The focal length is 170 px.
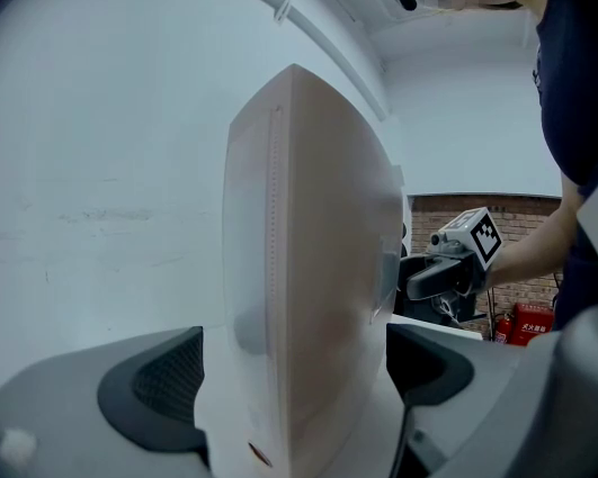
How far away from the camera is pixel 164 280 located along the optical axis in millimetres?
316

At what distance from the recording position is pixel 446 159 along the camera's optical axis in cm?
114.4

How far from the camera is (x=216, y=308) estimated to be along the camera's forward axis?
0.401 m

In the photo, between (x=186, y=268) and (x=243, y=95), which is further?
(x=243, y=95)

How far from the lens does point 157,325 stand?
0.962 ft

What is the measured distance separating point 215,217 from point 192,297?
0.669 ft

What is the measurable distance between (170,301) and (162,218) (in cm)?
18.7

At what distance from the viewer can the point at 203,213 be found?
0.378m

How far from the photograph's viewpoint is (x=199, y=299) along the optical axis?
0.370m

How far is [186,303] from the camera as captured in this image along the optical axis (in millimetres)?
347

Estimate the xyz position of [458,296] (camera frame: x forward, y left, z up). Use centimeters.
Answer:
(18.2, -23.3, -8.2)

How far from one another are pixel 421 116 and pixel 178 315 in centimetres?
223.6

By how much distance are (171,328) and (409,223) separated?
1802 millimetres

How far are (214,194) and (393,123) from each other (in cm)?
178.1

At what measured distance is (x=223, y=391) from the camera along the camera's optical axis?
212 millimetres

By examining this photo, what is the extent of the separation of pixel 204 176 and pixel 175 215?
0.386ft

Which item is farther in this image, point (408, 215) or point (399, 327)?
point (408, 215)

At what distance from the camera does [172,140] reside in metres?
0.310

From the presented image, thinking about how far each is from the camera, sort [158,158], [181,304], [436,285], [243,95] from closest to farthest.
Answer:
1. [436,285]
2. [158,158]
3. [181,304]
4. [243,95]

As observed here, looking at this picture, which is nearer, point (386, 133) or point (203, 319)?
point (203, 319)

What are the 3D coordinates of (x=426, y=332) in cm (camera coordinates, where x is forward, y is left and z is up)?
(6.4, -6.2, -4.6)

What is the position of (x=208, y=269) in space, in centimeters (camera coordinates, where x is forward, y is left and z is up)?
(39.0, 22.3, -7.4)

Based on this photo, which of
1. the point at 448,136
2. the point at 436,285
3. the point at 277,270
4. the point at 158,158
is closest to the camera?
the point at 277,270
